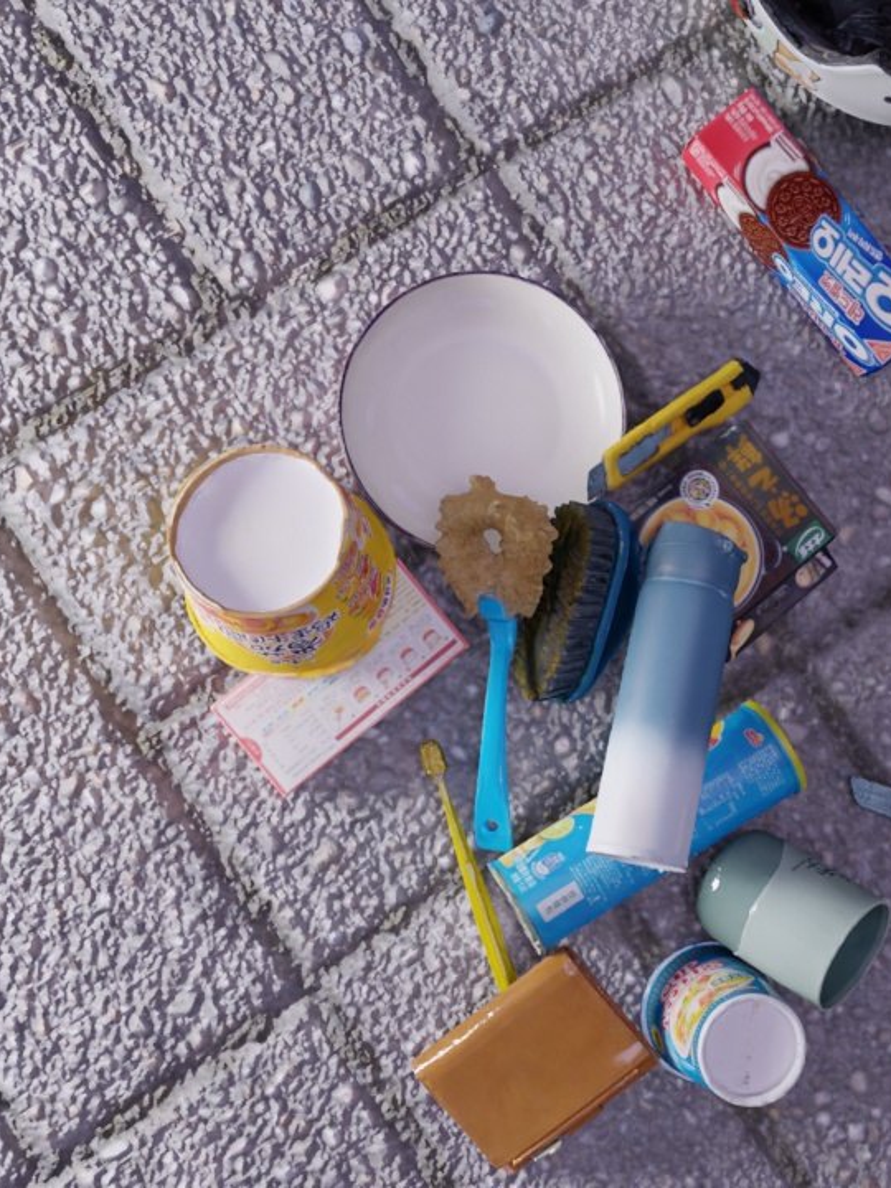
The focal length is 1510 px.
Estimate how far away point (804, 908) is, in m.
0.968
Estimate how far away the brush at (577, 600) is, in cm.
100.1
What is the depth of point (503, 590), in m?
0.959
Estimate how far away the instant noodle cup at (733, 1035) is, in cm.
99.2
